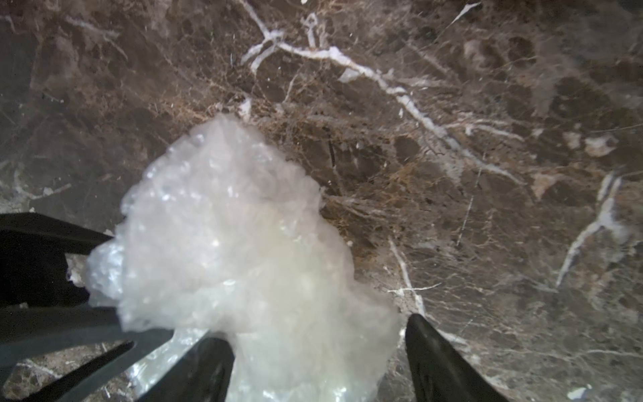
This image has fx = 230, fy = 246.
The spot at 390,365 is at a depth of 16.0 cm.
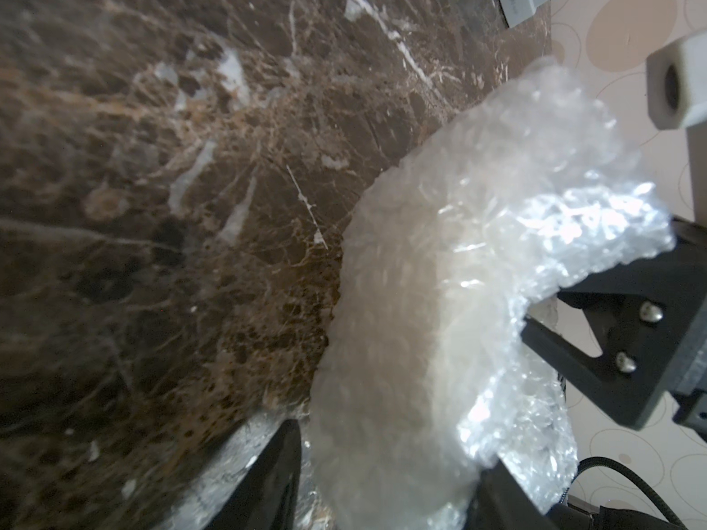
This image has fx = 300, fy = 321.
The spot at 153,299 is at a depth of 8.7 cm.
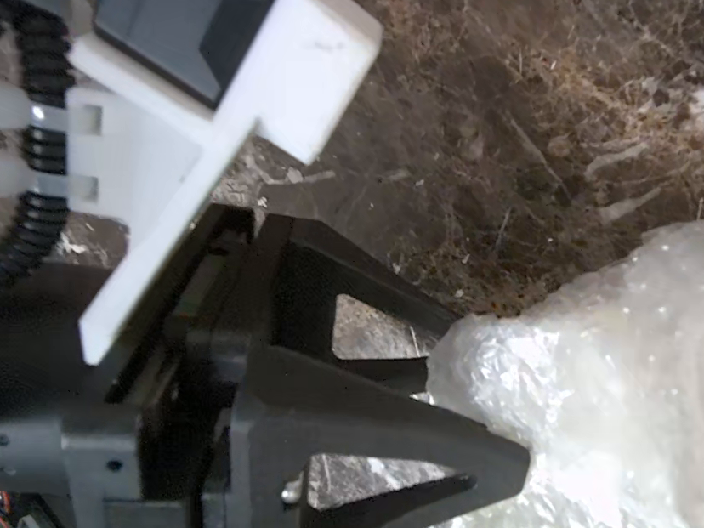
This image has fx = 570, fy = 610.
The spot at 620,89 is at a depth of 19.0 cm.
